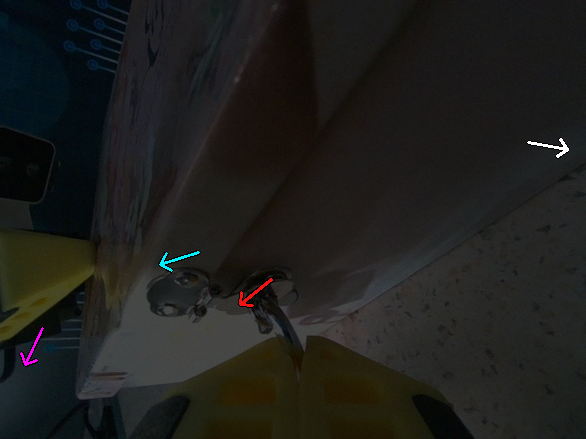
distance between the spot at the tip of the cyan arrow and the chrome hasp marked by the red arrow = 3.3 centimeters
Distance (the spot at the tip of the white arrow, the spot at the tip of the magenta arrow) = 85.2 centimeters
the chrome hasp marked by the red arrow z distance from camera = 9.9 centimeters
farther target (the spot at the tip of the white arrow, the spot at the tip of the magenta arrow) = The spot at the tip of the magenta arrow
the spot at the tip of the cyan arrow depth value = 7.2 centimeters
